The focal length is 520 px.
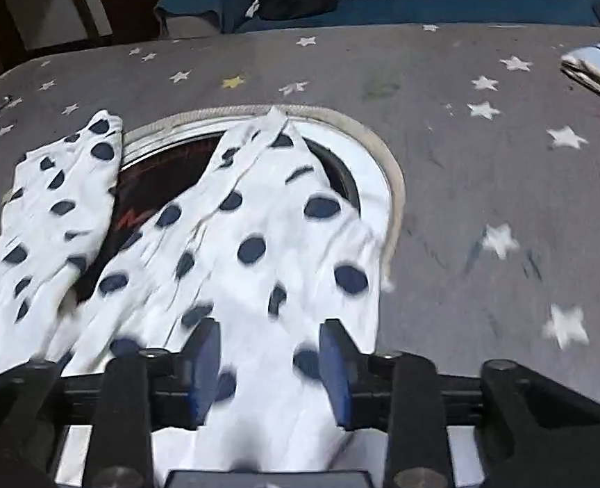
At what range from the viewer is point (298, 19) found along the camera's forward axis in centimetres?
149.3

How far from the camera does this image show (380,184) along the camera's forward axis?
341 millimetres

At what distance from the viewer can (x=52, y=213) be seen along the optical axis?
0.381 metres

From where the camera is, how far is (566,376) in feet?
0.694

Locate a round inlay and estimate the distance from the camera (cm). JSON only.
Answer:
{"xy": [364, 168], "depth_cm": 35.6}

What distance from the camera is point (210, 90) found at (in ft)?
1.653

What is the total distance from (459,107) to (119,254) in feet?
0.918

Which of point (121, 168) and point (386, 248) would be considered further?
point (121, 168)

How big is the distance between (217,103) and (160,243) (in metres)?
0.211

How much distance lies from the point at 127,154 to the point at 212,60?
18.7 centimetres

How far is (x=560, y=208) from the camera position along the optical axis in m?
0.288

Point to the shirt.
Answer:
(241, 259)

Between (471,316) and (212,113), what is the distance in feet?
1.039

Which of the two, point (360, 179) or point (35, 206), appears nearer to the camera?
point (360, 179)

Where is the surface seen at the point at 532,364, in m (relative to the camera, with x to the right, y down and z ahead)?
(0.109, 0.058, 0.221)

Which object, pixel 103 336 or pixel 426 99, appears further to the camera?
pixel 426 99

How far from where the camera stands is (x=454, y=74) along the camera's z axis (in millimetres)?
432

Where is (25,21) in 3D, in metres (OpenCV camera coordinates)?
(-1.741, -1.394, 2.729)

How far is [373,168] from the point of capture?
354mm
